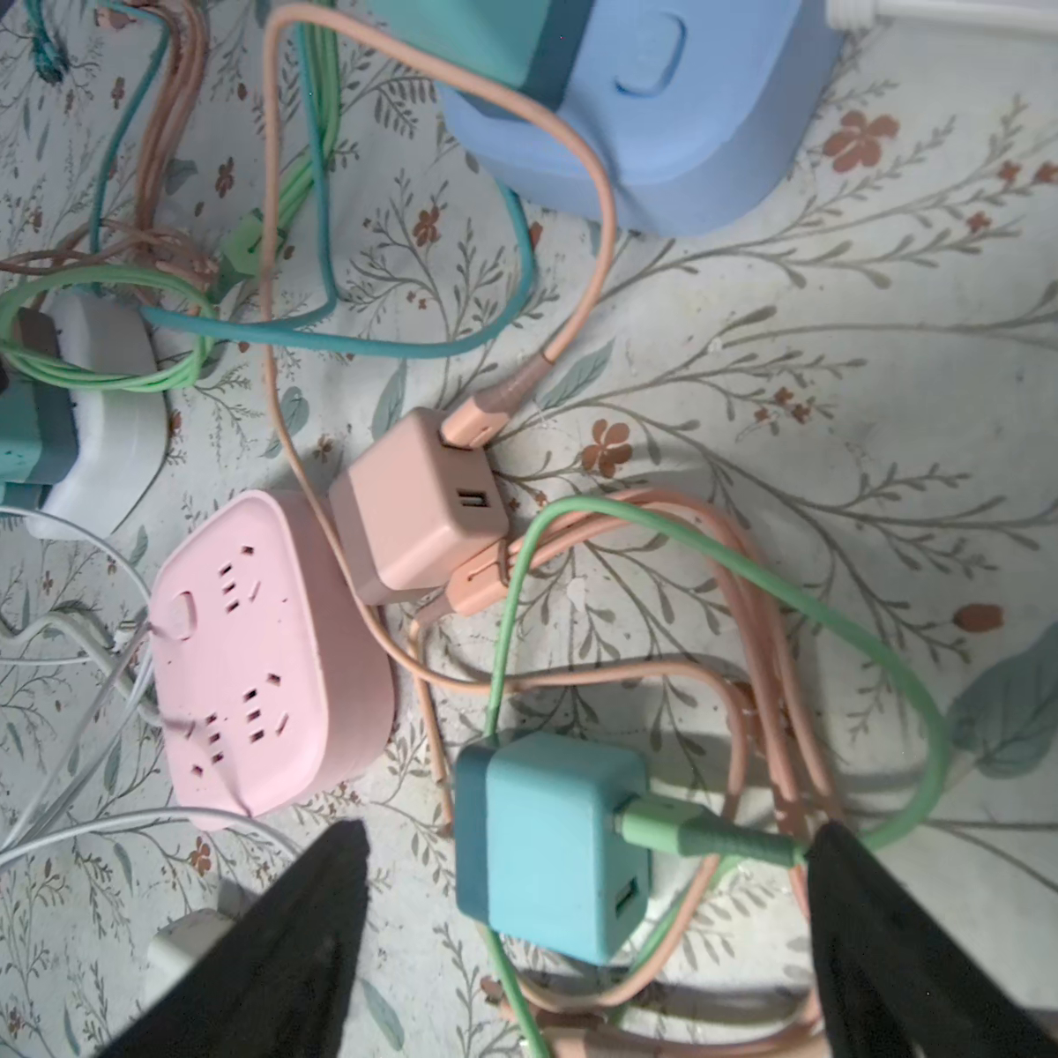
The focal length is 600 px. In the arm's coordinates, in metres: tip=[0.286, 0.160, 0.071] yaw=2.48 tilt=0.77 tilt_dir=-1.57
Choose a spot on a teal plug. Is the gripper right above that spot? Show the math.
Teal plug: pixel (549, 847)
Spot straight below the gripper: (711, 756)
Offset right in the picture ≈ -0.030 m
Offset up in the picture ≈ -0.017 m
Picture right, in the arm's axes = (cos(yaw), sin(yaw)) = (cos(2.48), sin(2.48)) = (-0.789, 0.614)
Picture up, in the arm's axes = (-sin(yaw), cos(yaw)) = (-0.614, -0.789)
Move = offset right * picture right + offset up * picture up = -0.030 * (-0.789, 0.614) + (-0.017) * (-0.614, -0.789) = (0.034, -0.005) m
New position = tip + move = (0.286, 0.160) + (0.034, -0.005) = (0.320, 0.155) m
Distance to move = sqrt(0.034^2 + (-0.005)^2) = 0.034 m
Lined up (within 0.02 m)? 0.034 >= 0.02, so no
